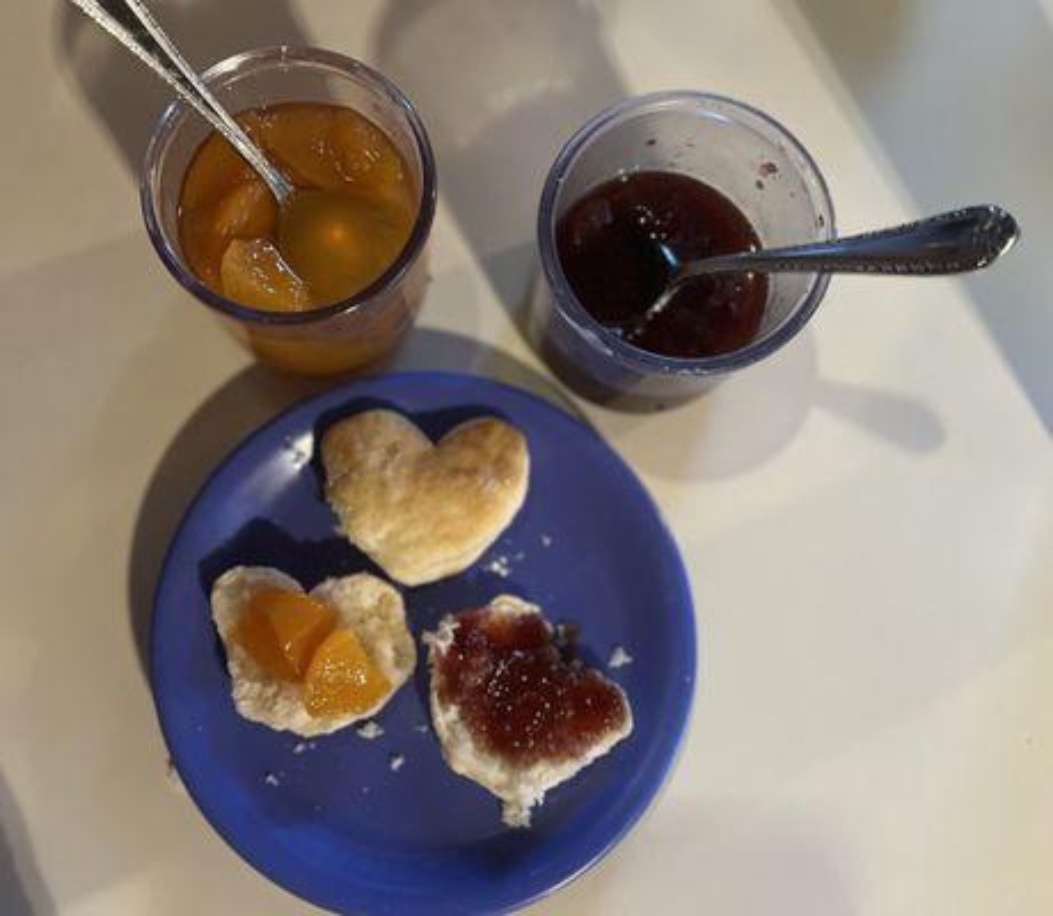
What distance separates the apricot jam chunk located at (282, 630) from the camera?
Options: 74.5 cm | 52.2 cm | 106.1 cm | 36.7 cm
52.2 cm
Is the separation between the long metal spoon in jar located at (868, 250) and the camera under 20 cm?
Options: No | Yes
No
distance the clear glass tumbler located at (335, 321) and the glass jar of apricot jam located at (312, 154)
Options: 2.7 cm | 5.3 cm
5.3 cm
